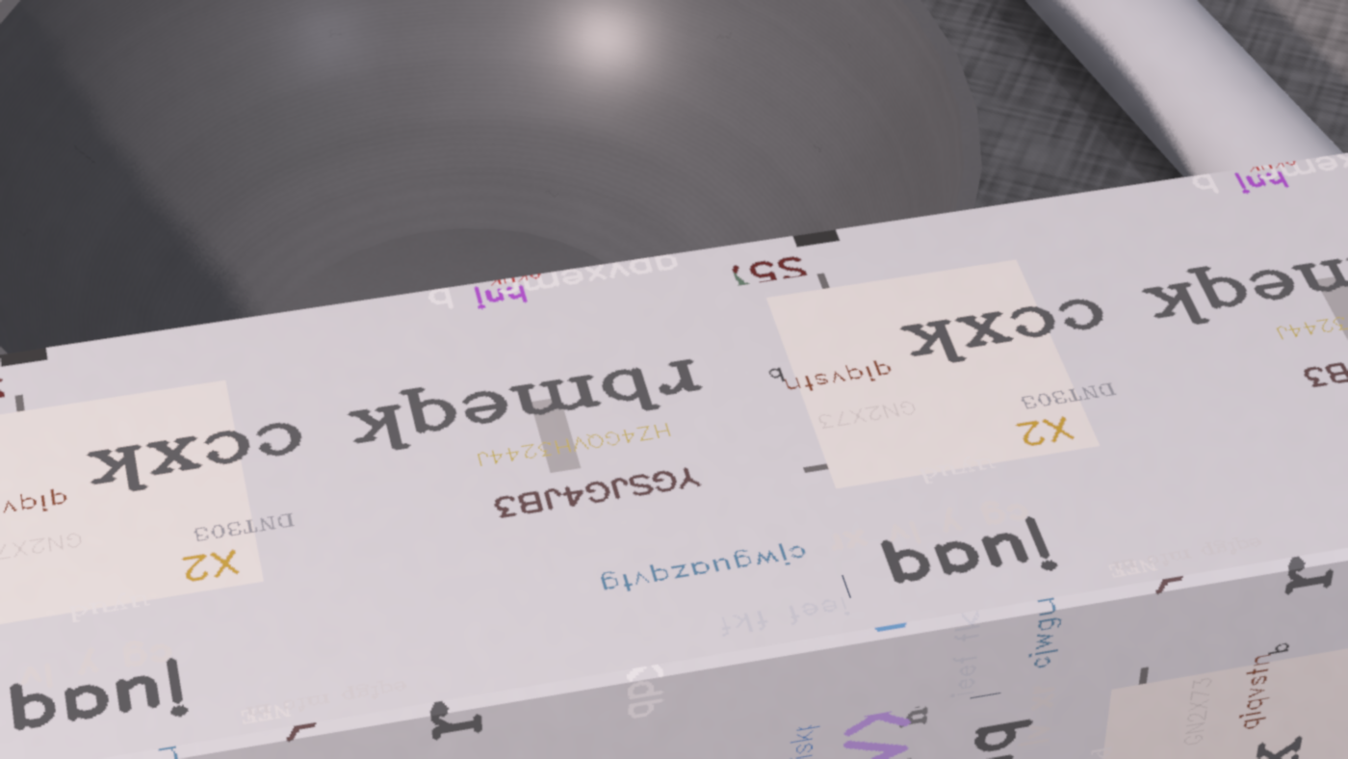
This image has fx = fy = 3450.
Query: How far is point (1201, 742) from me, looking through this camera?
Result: approx. 32.7 centimeters
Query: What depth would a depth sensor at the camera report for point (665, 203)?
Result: approx. 64.6 centimeters
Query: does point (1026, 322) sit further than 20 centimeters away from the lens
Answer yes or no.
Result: yes
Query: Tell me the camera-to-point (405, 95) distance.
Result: approx. 65.7 centimeters
